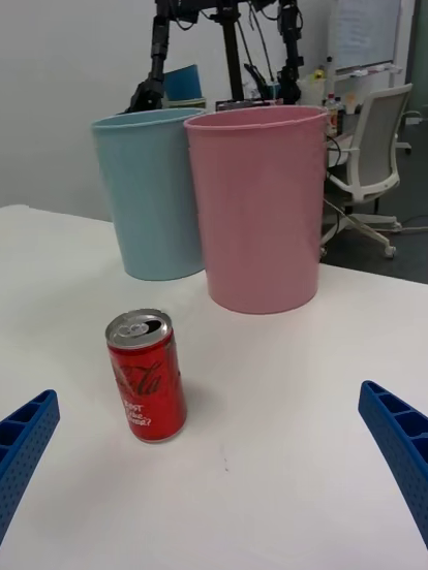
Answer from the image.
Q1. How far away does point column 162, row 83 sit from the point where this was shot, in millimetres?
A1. 988 millimetres

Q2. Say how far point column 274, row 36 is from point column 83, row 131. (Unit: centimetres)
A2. 180.7 centimetres

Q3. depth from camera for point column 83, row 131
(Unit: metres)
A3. 1.760 metres

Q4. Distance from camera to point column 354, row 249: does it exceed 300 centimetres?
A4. No

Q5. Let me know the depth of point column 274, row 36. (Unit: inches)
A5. 111.0 inches

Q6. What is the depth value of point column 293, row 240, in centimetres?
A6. 45.8 centimetres

